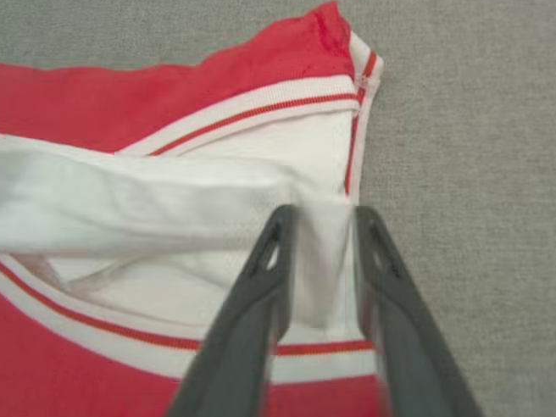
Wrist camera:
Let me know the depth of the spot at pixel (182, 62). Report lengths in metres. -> Around 0.207 metres.
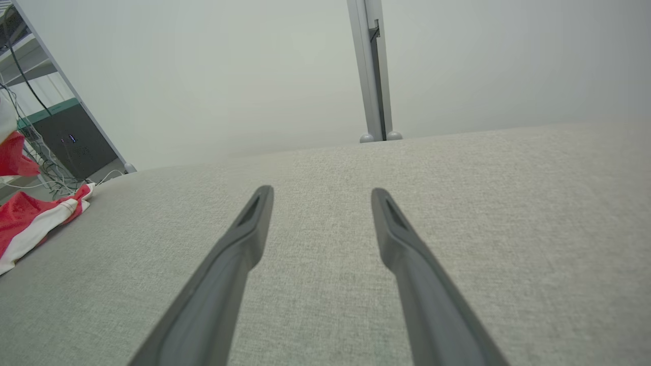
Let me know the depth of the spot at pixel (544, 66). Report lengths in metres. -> Around 0.483 metres.
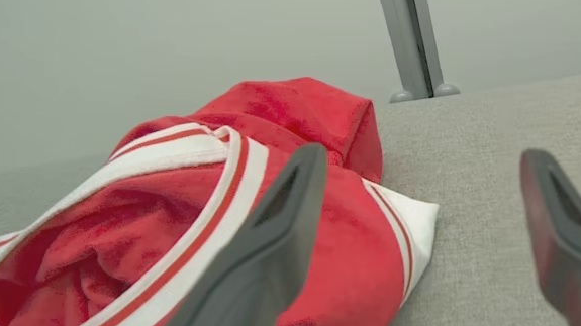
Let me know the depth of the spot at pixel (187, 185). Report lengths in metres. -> Around 0.208 metres.
